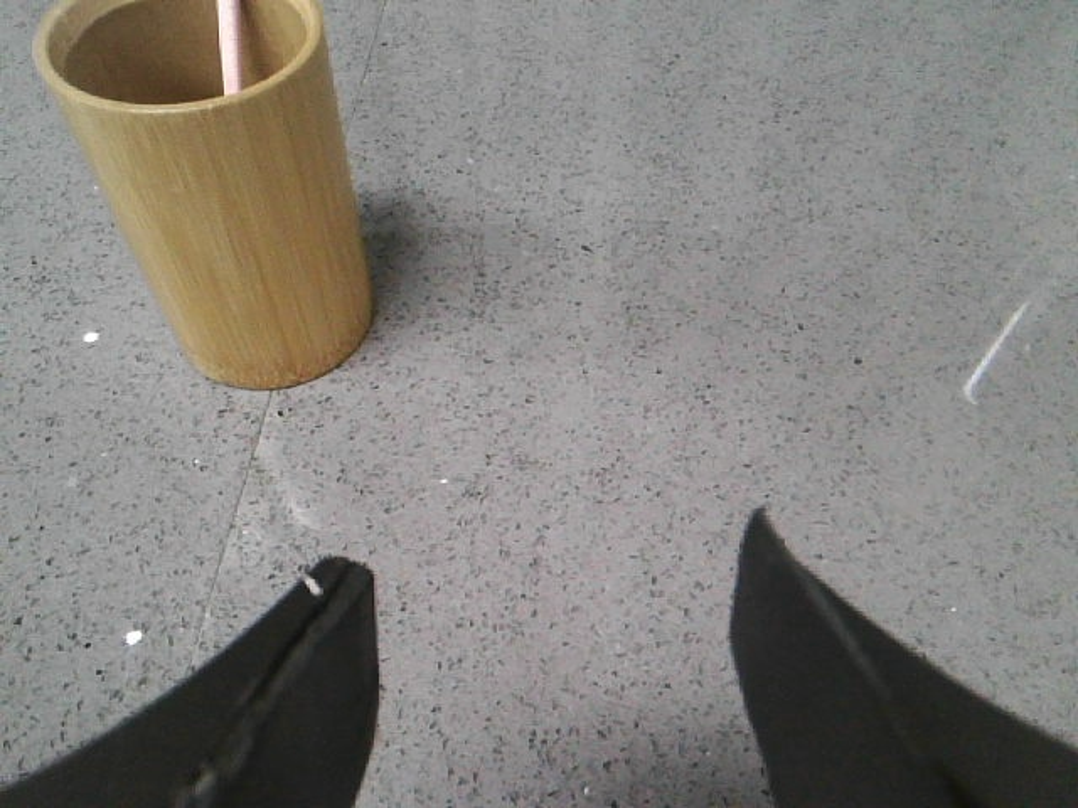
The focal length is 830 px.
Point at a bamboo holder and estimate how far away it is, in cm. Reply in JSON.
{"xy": [229, 194], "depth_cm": 25.0}
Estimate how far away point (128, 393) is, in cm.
32.9
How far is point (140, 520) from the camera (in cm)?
29.7
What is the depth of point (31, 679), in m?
0.26
